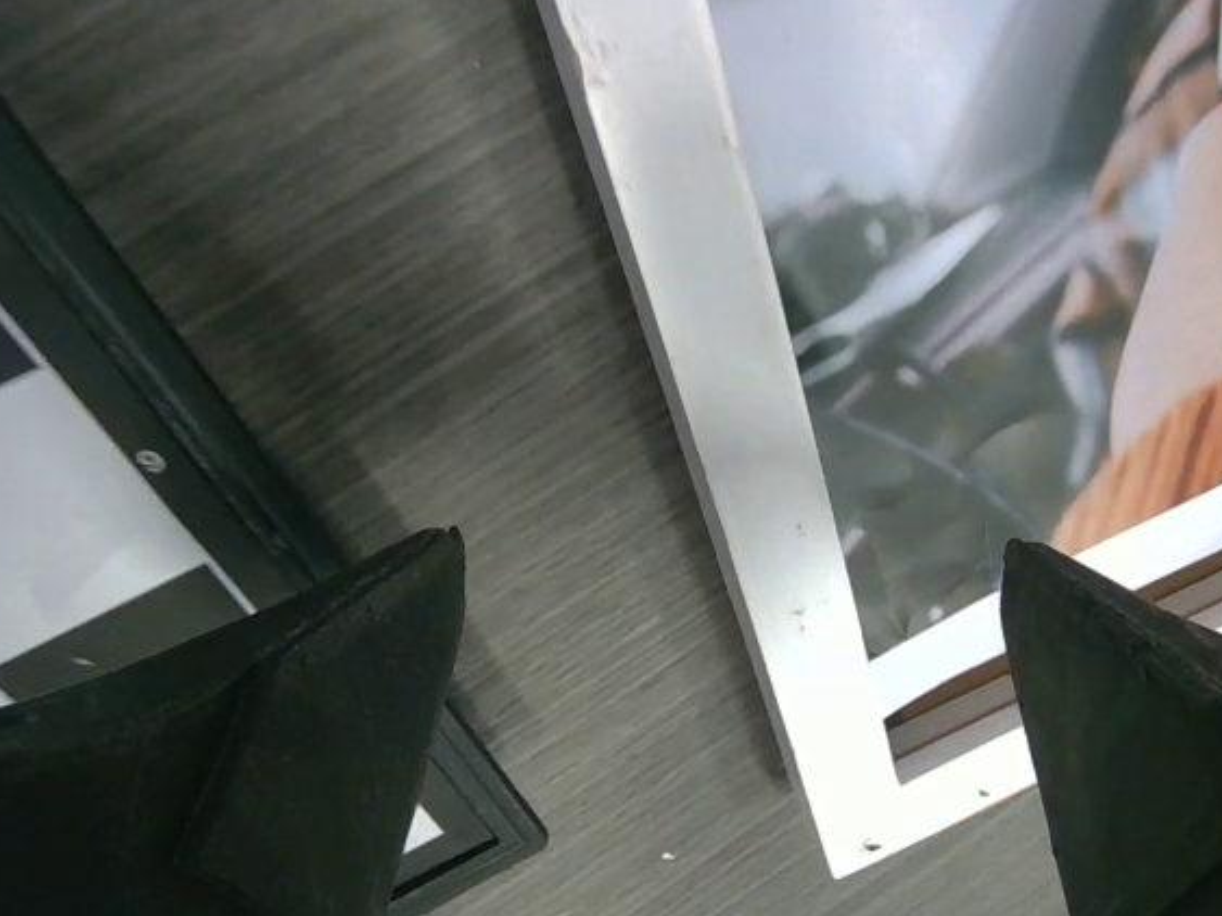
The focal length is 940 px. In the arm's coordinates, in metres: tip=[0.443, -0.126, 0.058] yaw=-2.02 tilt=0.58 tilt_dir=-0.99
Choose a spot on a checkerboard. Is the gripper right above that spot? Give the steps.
Checkerboard: at (20, 574)
Going straight down, the gripper lands at: (688, 491)
Gap right in the image ≈ -0.101 m
Gap up in the image ≈ 0.005 m (measured parallel to the ground, though from here the point appears below the landing spot)
Image right, in the arm's axes = (cos(yaw), sin(yaw)) = (cos(-2.02), sin(-2.02)) = (-0.434, -0.901)
Image up, in the arm's axes = (-sin(yaw), cos(yaw)) = (0.901, -0.434)
Move = gap right × image right + gap up × image up = -0.101 × (-0.434, -0.901) + 0.005 × (0.901, -0.434) = (0.048, 0.089) m
New position = tip + move = (0.443, -0.126) + (0.048, 0.089) = (0.491, -0.037) m
Distance to move = √(0.048² + 0.089²) = 0.101 m
Lined up (within 0.02 m)? 0.101 ≥ 0.02, so no
